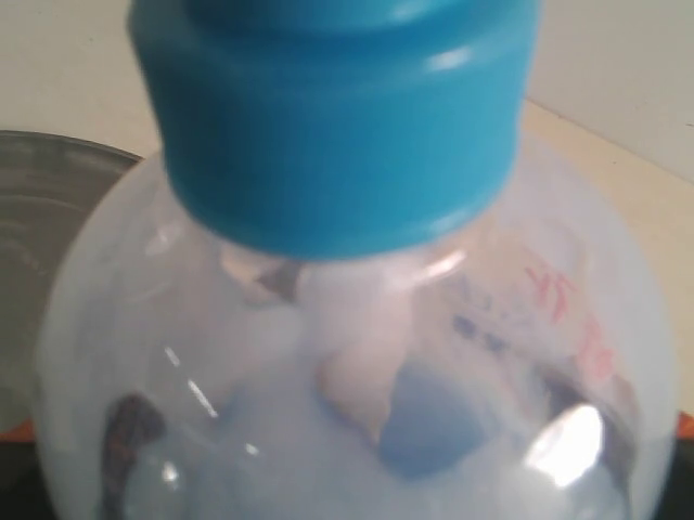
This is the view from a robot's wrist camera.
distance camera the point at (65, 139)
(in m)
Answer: 0.279
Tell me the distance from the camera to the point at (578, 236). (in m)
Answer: 0.365
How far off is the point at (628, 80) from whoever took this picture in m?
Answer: 0.426
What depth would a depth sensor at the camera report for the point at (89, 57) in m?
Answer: 0.348
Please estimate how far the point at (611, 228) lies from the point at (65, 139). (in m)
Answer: 0.350
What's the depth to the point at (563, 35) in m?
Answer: 0.427
